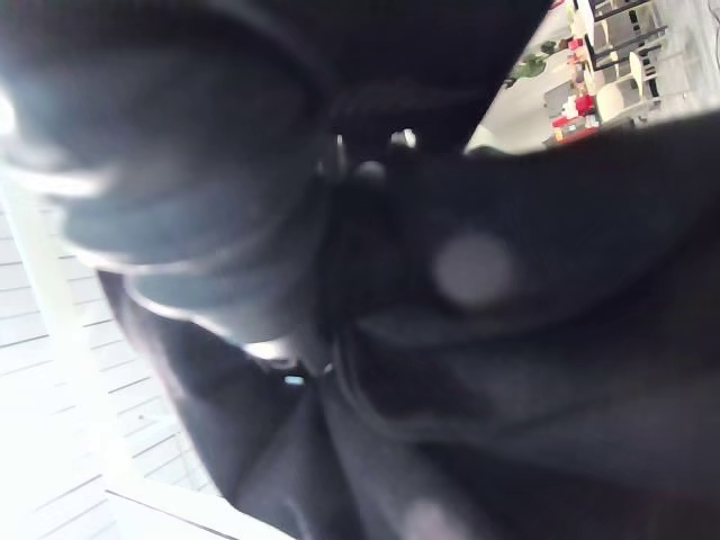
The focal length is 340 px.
Q1. Estimate depth: point x=539, y=478. Round it.
A1. 6 centimeters

Q2. please estimate depth for the black fabric near x=540, y=372
Round it.
A2. 6 centimeters

Q3. Point x=377, y=185 is how far from the camera? Round it.
A3. 7 centimeters

